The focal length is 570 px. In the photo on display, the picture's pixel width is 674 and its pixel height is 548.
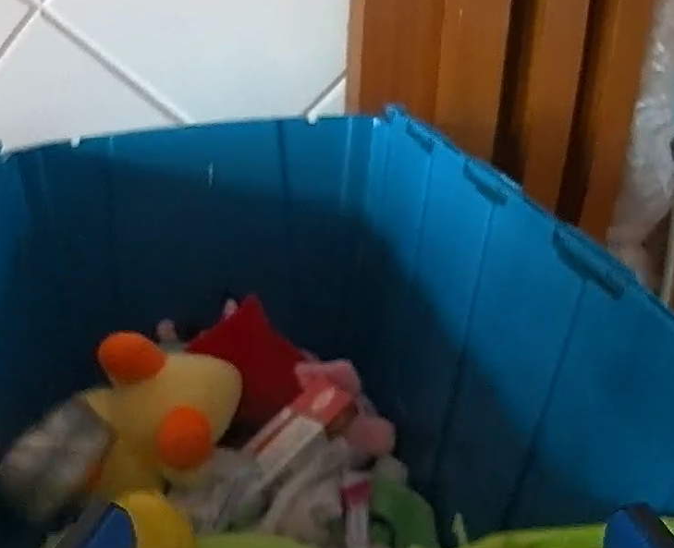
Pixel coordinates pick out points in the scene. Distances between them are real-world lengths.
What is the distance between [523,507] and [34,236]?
47.8cm

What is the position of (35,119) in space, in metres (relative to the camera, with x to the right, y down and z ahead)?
(-0.421, -0.225, 0.701)

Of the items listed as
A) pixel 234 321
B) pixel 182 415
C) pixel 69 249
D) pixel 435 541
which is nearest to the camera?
pixel 182 415

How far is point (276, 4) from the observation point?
74.0 cm

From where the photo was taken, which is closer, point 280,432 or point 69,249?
point 280,432

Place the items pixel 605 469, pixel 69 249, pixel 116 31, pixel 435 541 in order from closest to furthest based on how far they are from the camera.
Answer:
pixel 605 469
pixel 435 541
pixel 69 249
pixel 116 31

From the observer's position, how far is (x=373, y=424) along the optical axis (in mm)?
448

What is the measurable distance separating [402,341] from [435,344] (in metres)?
0.064

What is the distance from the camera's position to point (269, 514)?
0.372 meters

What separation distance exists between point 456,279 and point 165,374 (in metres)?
0.217

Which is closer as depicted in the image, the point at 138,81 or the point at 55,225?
the point at 55,225

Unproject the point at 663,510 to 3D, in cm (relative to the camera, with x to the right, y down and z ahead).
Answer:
(14.4, 10.2, 20.6)

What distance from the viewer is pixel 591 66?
79.5 centimetres

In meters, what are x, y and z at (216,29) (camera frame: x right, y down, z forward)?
(-0.169, -0.343, 0.731)

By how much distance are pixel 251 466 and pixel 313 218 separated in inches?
10.38

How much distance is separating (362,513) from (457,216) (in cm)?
22.6

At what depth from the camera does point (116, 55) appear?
2.305 feet

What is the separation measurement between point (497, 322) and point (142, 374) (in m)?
0.244

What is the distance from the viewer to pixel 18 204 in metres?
0.465

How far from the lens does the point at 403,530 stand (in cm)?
39.6

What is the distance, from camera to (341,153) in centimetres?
55.4

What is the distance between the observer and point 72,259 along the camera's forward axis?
0.518 m
